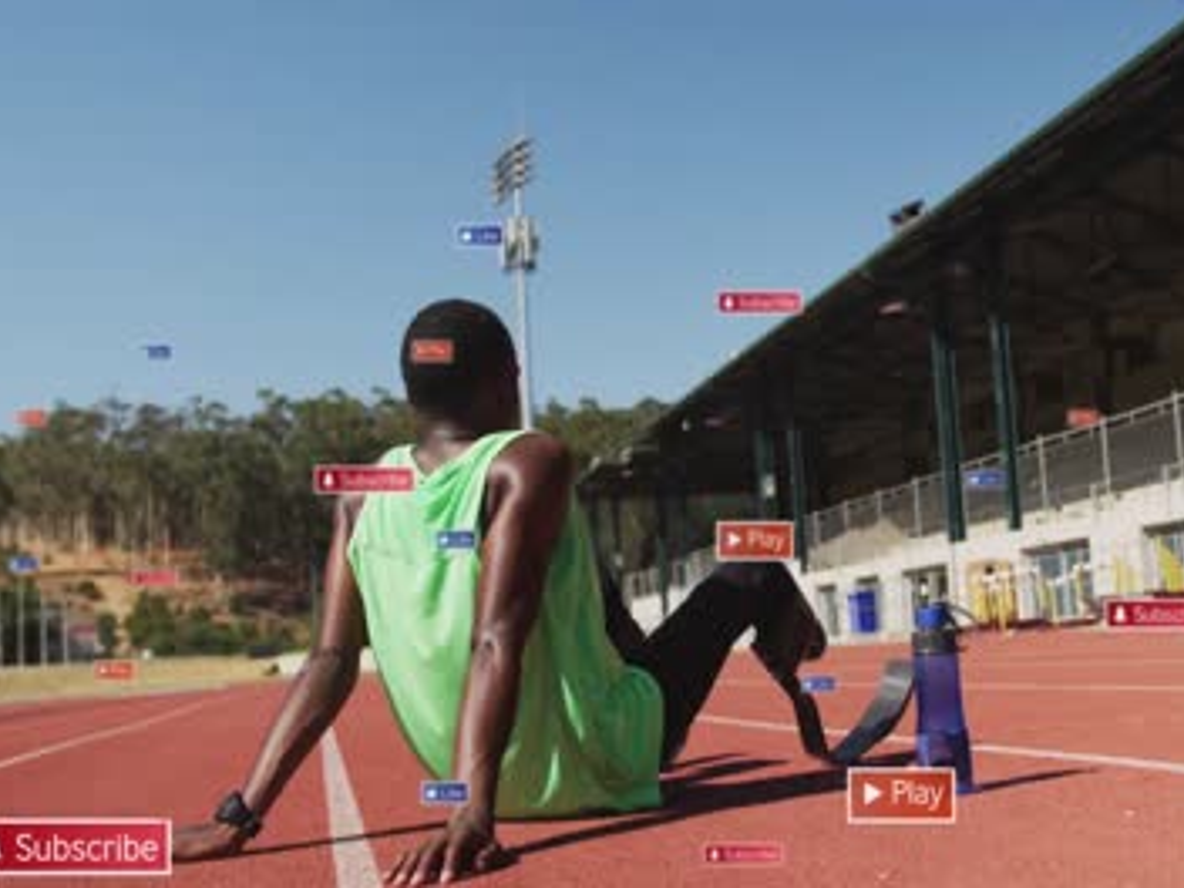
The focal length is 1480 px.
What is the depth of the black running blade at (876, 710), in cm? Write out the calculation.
Edge pixels: (911, 659), (845, 765)
Real span ≈ 42.2 cm
Apparent span = √((911 - 845)² + (765 - 659)²) = 125 px
Depth = focal length · real span / apparent span = 1480 · 42.2 / 125 = 499.6 cm
